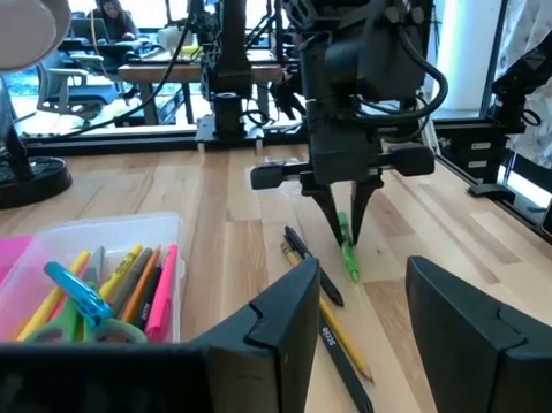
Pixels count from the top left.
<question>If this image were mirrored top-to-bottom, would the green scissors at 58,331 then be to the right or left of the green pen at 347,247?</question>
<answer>Left</answer>
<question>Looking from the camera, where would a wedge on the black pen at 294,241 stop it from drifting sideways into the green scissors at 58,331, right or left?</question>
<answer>Left</answer>
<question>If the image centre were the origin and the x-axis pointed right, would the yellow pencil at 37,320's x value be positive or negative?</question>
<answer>Negative</answer>
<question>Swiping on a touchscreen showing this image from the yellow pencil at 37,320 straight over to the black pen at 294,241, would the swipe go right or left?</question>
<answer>Right</answer>
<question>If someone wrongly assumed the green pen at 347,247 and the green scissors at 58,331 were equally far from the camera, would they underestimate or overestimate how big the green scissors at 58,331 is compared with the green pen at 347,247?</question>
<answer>Overestimate</answer>
